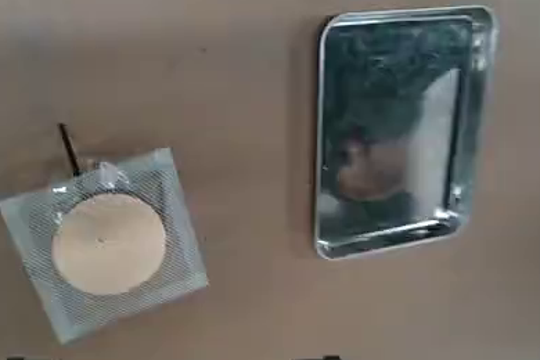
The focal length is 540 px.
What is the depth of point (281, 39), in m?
0.513
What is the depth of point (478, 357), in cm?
77.0
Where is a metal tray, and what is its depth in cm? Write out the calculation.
Location: (405, 74)
Endpoints: (401, 245), (408, 10)
Size in the image = sqrt((408 - 401)**2 + (245 - 10)**2) = 235 px
Actual size ~ 26.4 cm
Distance = focal length * actual size / size in the image = 540 * 26.4 / 235 = 60.7 cm
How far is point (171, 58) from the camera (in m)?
0.487
